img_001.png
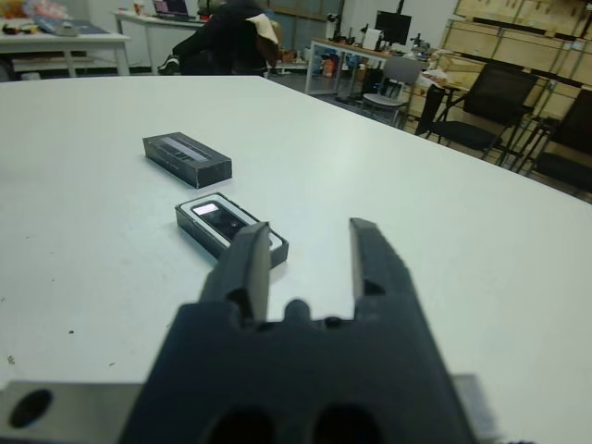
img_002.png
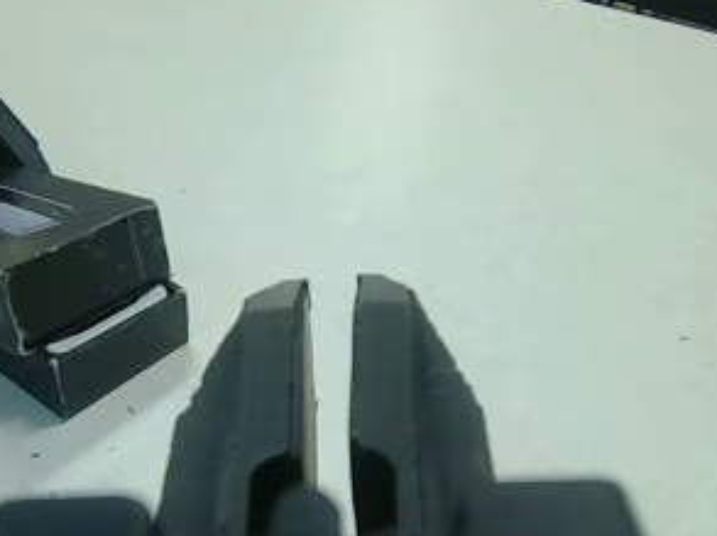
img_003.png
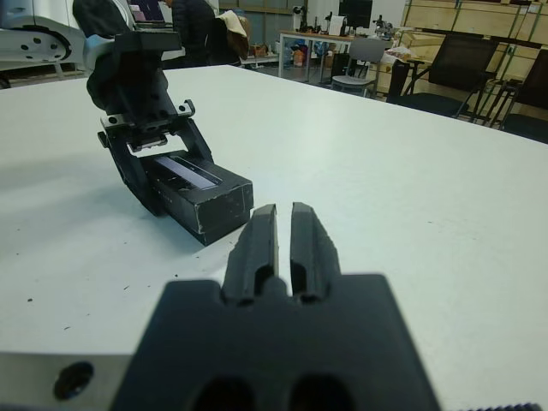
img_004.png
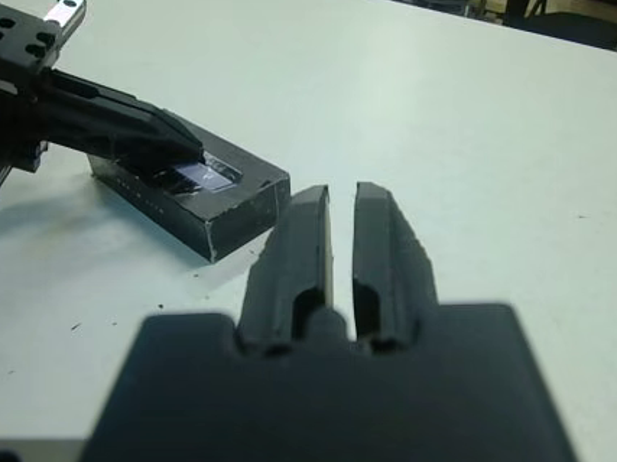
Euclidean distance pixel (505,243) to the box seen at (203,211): 15.6 centimeters
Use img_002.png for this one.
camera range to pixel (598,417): 22.5 centimeters
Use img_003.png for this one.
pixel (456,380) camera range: 13.8 centimeters
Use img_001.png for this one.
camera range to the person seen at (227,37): 176.1 centimeters
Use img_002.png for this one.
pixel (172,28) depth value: 49.5 centimeters
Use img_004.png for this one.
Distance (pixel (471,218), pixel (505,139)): 11.3 centimeters
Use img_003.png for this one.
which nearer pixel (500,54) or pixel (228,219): pixel (228,219)
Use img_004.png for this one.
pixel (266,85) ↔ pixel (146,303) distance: 25.8 centimeters
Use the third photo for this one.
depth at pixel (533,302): 17.9 centimeters
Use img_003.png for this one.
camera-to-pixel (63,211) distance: 23.1 centimeters
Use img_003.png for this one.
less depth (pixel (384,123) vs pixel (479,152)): pixel (479,152)
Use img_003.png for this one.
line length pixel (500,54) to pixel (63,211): 333.2 centimeters
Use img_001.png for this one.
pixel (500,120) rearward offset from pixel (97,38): 110.6 centimeters
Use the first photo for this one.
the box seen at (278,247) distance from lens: 23.4 centimeters
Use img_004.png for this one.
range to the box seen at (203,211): 20.1 centimeters
